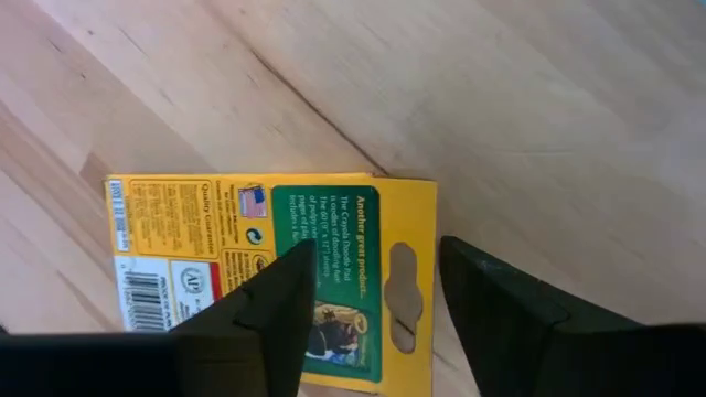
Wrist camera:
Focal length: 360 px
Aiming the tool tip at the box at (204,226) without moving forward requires 2.2 inches to the left and 0.3 inches up.
